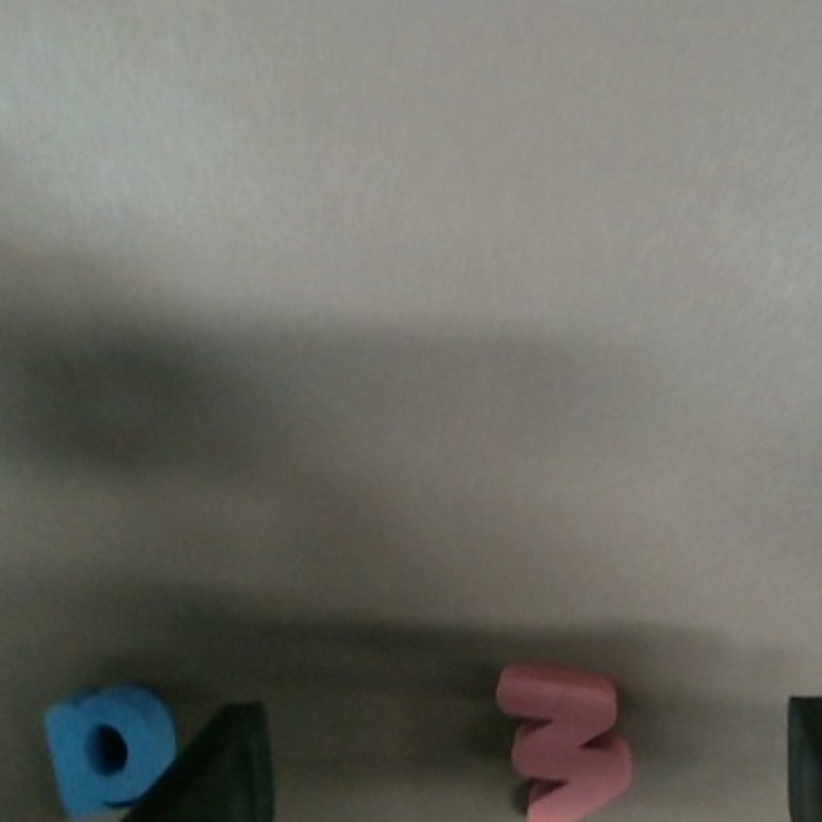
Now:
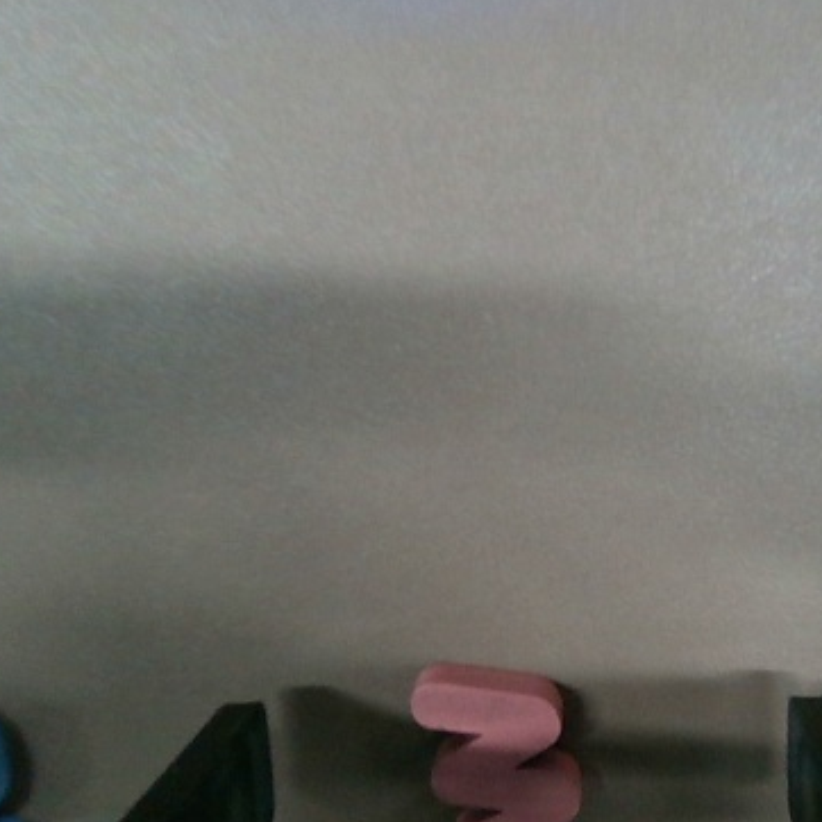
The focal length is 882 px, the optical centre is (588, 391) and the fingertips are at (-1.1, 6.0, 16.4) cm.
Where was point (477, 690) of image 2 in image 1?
[548, 684]
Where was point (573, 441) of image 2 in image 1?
[621, 483]
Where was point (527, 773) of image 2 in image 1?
[589, 752]
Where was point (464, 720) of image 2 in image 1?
[538, 709]
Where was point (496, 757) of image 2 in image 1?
[563, 738]
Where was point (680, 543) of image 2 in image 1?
[710, 567]
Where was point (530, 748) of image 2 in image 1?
[591, 731]
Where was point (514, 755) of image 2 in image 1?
[578, 737]
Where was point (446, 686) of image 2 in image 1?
[523, 681]
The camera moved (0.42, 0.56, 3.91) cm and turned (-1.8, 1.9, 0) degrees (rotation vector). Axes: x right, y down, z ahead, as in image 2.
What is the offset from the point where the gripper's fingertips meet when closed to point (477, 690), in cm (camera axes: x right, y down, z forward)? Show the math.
Match in image 1: (548, 684)
Lens distortion: small
Corrected for the turn = (548, 684) rotated by (1.8, -1.9, 0) degrees = (519, 654)
Parallax in x = 519 - 477 = 42 px
Pixels from centre = 519 - 588 = -69 px
Depth = (focal length * move right - pixels from centre * move ahead) / parallax = (882 * 0.42 - (-69) * 3.91) / 42 = (370.44 - (-269.79)) / 42 = 640.23 / 42 = 15.2 cm
Right of the camera = (x - centre x) * depth / focal length = (477 - 588) * 15.2 / 882 = -1.9 cm
Down from the camera = (y - centre y) * depth / focal length = (690 - 391) * 15.2 / 882 = 5.2 cm
Offset = (right, down, depth) - fingertips = (-1.9, 5.2, 15.2) - (-1.1, 6.0, 16.4) = (-0.8, -0.8, -1.2) cm
If I closed now, would that point be between the fingertips? yes
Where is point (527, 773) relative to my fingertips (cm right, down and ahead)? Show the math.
Match in image 1: (589, 752)
Lens distortion: small
Corrected for the turn = (589, 752) rotated by (1.8, -1.9, 0) degrees = (560, 720)
Parallax in y = 720 - 773 = -53 px
Pixels from centre = 720 - 391 = 329 px
Depth = (focal length * move down - pixels from centre * move ahead) / parallax = (882 * 0.56 - 329 * 3.91) / (-53) = (493.92 - 1286.39) / (-53) = -792.47 / (-53) = 15.0 cm
Right of the camera = (x - centre x) * depth / focal length = (527 - 588) * 15.0 / 882 = -1.0 cm
Down from the camera = (y - centre y) * depth / focal length = (773 - 391) * 15.0 / 882 = 6.5 cm
Offset = (right, down, depth) - fingertips = (-1.0, 6.5, 15.0) - (-1.1, 6.0, 16.4) = (0.1, 0.5, -1.4) cm
If I closed now, would that point be between the fingertips? yes
